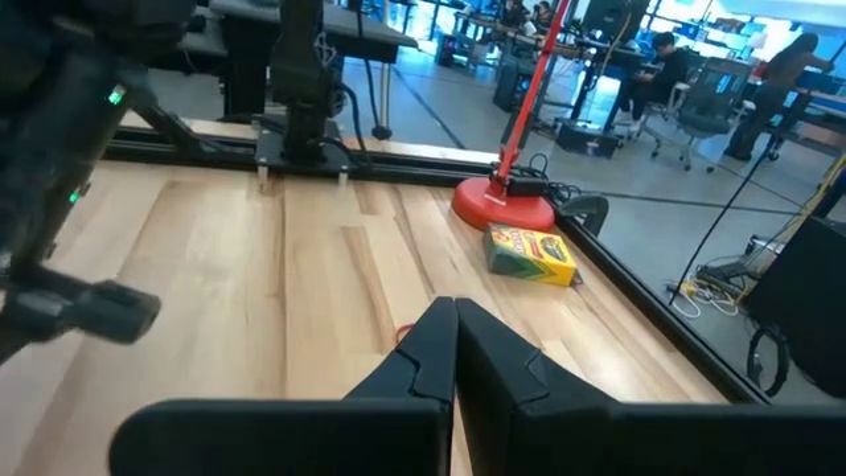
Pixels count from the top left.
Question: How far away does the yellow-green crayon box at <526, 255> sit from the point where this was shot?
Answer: 48.4 cm

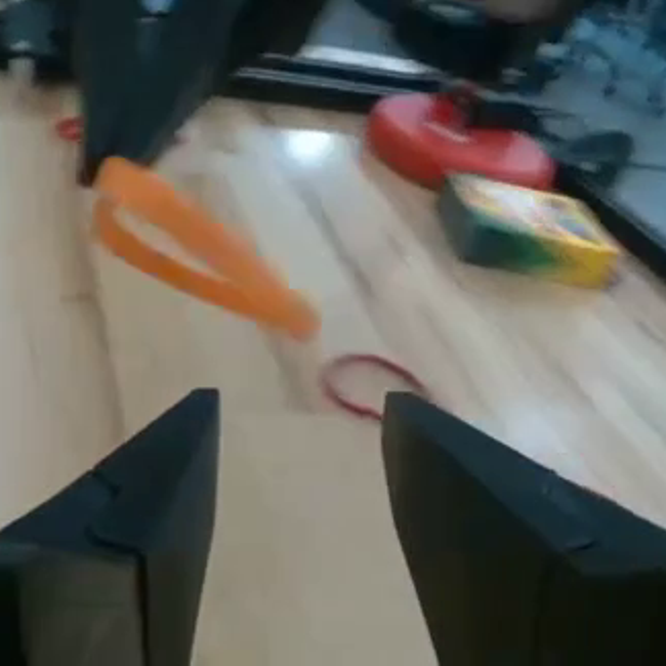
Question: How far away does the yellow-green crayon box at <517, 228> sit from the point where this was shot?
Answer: 39.9 cm

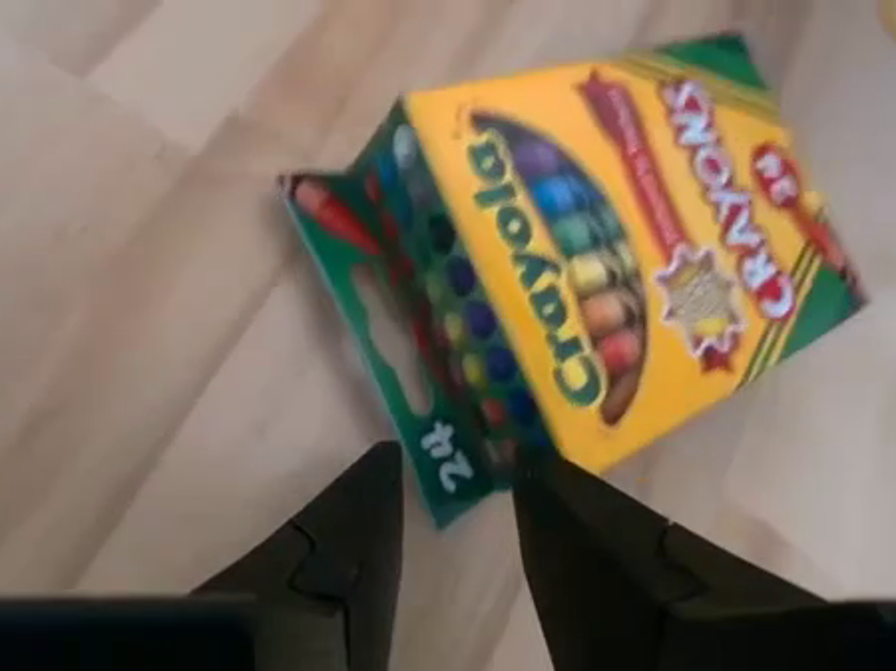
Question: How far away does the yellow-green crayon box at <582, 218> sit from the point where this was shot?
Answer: 11.6 cm

